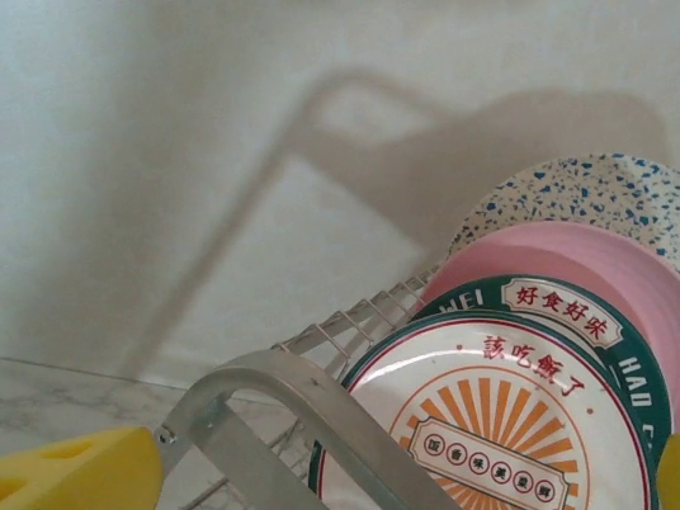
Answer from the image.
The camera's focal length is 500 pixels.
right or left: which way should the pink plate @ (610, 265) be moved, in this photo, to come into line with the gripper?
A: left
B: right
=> A
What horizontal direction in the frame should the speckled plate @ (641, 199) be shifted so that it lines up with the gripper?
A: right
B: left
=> B
